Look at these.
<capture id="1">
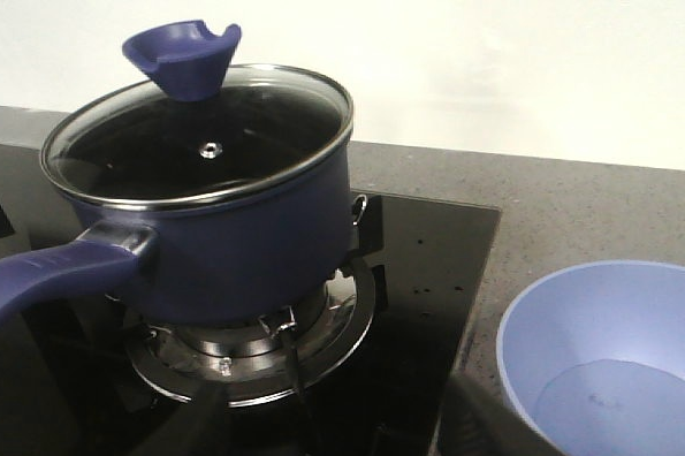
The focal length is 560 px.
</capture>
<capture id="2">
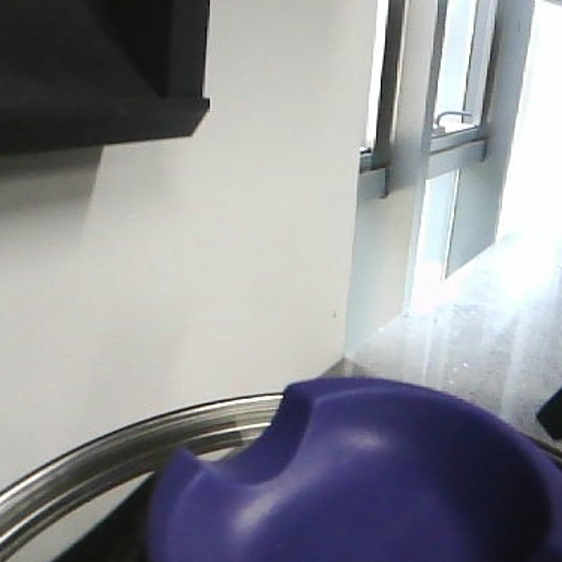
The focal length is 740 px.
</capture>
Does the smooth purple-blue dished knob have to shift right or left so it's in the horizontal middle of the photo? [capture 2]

Left.

